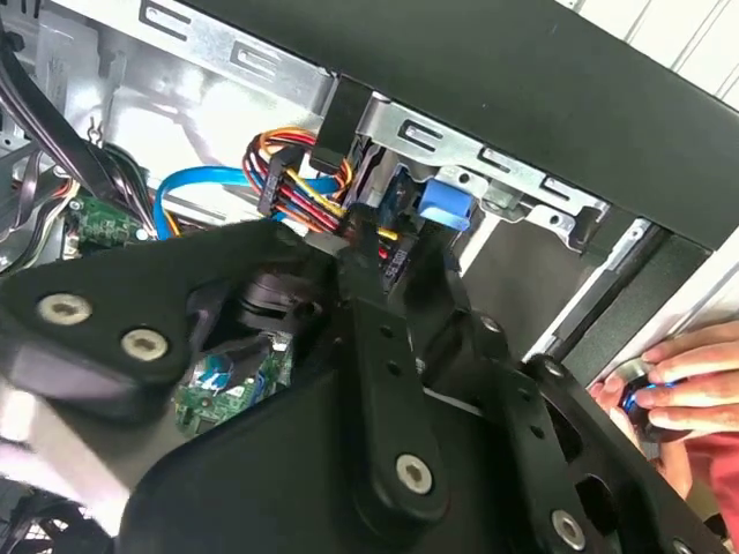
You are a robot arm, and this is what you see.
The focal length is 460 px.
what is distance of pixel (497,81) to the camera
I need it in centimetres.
approximately 11.6 centimetres

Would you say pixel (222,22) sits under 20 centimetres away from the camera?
yes

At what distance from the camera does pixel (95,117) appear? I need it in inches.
approximately 8.7 inches

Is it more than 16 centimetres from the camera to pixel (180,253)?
no

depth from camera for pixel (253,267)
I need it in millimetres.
approximately 96 millimetres

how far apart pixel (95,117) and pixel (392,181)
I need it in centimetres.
approximately 16.1 centimetres

